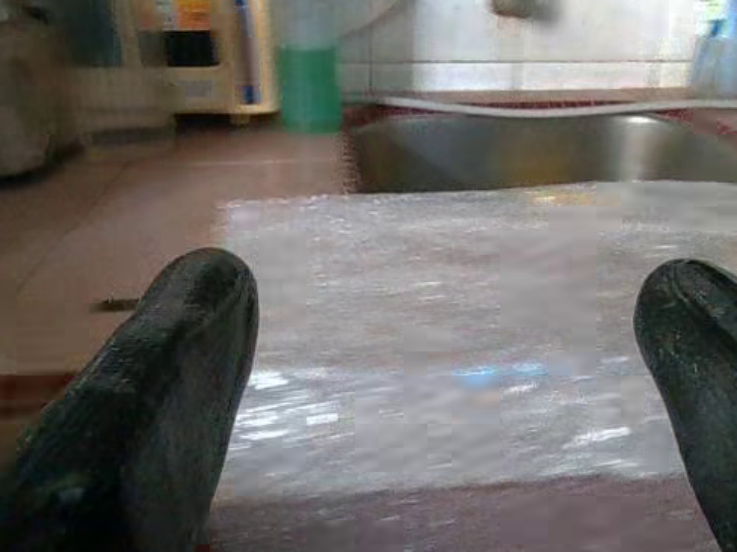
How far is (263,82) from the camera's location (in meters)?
0.57

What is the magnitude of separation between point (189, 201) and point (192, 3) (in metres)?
0.21

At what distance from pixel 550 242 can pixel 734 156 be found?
381 mm

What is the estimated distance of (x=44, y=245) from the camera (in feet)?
1.28

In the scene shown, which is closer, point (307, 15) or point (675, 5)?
point (307, 15)

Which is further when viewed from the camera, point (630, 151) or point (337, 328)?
point (630, 151)

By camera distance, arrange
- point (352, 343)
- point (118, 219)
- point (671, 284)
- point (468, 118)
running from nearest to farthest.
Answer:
point (671, 284) < point (352, 343) < point (118, 219) < point (468, 118)

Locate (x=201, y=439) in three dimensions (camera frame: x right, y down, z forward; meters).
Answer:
(-0.021, 0.021, 0.079)

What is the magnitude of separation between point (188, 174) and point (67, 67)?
0.13 metres

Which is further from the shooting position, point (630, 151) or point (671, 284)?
point (630, 151)

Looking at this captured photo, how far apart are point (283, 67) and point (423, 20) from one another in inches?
9.44

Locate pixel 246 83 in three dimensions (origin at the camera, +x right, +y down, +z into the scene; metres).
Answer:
(-0.113, -0.181, 0.570)

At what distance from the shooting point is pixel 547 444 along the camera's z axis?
10.15 inches

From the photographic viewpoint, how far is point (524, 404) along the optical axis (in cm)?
25.7

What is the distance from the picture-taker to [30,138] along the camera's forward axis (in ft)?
1.53

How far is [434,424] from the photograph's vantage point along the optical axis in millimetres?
255

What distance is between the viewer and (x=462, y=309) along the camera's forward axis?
0.940ft

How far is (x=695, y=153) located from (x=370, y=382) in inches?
22.04

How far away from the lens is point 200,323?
7.9cm

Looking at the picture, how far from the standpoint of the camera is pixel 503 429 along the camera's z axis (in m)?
0.26

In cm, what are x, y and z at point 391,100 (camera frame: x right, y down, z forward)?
(2.8, -20.1, 68.5)

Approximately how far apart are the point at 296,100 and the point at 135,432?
545mm

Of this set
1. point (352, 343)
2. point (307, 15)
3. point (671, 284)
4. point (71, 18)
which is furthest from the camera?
point (307, 15)
